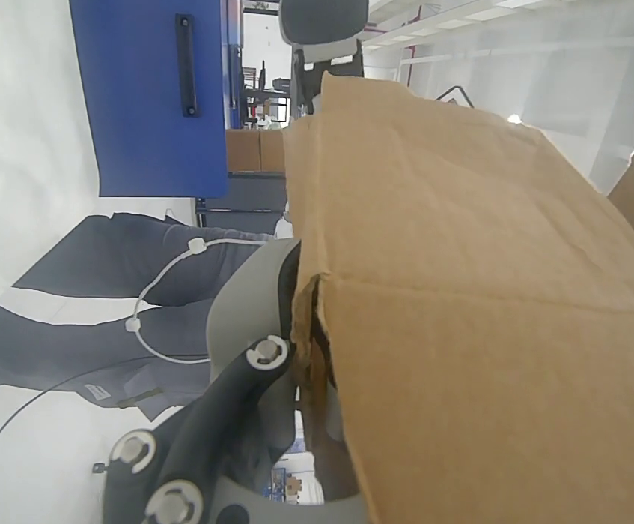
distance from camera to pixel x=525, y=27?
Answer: 561.1cm.
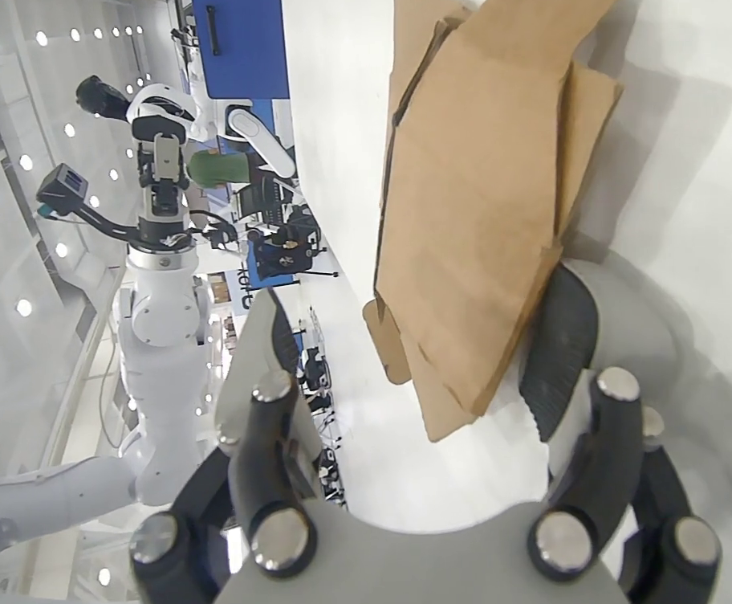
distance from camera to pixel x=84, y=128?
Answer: 581.8cm.
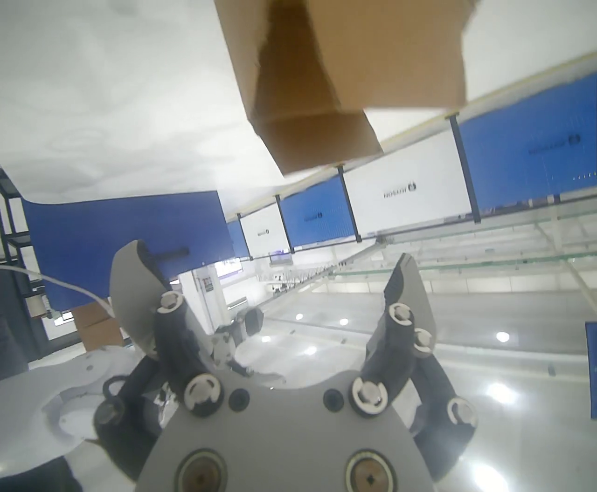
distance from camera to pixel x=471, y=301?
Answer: 453.9cm.
